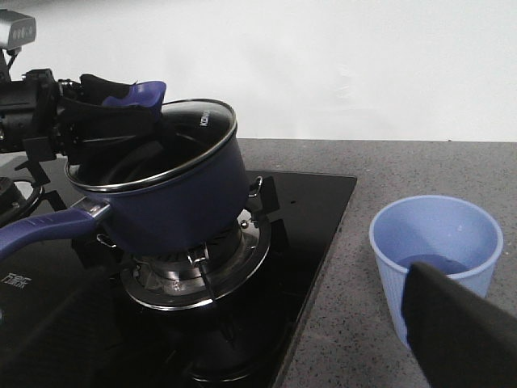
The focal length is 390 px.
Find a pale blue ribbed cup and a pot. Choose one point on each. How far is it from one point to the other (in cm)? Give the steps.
Pale blue ribbed cup: at (447, 232), depth ≈ 30.5 cm
Pot: at (162, 196), depth ≈ 33.2 cm
Offset in the image plane ≈ 22.7 cm
Depth offset = 33.2 - 30.5 = 2.7 cm
Distance = √(offset in the image plane² + depth offset²) = √(22.7² + 2.7²) = 22.9 cm
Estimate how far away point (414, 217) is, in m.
0.310
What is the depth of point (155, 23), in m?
0.629
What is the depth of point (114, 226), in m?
0.360
